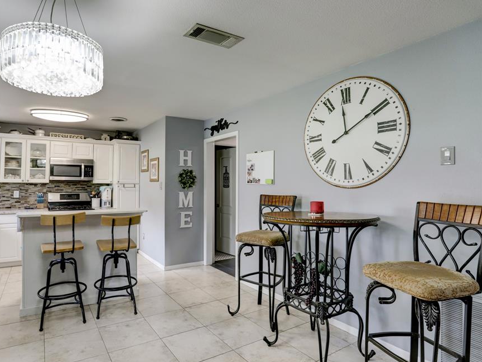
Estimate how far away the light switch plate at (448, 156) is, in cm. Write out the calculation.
Edge pixels: (447, 146), (447, 165)
Actual span: about 13.2 cm
Apparent span = 165 - 146 = 19 px
Focal length: about 300 px
Depth = focal length * actual span / apparent span = 300 * 13.2 / 19 = 208.4 cm
